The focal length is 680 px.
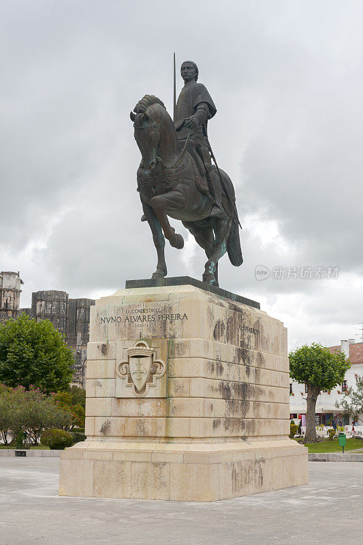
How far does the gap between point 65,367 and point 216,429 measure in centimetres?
3817

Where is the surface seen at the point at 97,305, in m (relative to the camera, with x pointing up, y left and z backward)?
(-0.66, 1.69, -13.71)

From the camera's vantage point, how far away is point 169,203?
13.9 meters

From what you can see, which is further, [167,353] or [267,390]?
[267,390]

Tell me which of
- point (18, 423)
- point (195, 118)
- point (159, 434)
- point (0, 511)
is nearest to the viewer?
point (0, 511)

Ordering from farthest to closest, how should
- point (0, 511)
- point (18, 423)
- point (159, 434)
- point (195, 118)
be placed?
1. point (18, 423)
2. point (195, 118)
3. point (159, 434)
4. point (0, 511)

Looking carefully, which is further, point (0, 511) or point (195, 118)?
point (195, 118)

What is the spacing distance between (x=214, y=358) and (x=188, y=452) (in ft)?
6.11

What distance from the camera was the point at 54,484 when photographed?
49.9 feet

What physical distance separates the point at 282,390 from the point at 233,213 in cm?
434

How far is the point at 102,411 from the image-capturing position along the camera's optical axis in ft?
42.9

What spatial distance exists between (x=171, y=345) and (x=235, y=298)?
293 centimetres

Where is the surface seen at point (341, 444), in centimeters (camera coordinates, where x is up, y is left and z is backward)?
(-860, -800, -3425)

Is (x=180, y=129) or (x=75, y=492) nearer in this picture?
(x=75, y=492)

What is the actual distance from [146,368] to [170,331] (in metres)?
0.83

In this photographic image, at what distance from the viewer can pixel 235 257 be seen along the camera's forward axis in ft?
56.1

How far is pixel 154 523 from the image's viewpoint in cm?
925

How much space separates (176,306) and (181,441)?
2.46 m

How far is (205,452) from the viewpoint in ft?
39.0

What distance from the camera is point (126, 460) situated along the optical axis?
1234 cm

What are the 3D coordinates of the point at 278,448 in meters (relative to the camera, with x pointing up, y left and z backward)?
(-3.82, -2.10, -14.85)

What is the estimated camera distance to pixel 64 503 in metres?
11.5

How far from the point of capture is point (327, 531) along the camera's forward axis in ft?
29.2
